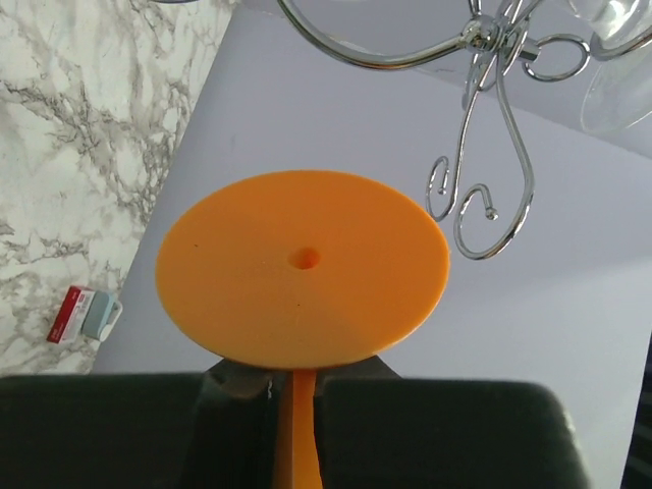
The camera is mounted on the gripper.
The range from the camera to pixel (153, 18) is 47 cm.
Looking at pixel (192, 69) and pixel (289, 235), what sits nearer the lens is pixel (289, 235).
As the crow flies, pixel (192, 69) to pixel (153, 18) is 16 cm.
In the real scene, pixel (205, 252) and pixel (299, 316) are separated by 3 cm, point to point.
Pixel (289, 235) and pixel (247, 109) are 70 cm apart.
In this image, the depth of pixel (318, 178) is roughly 13 cm.
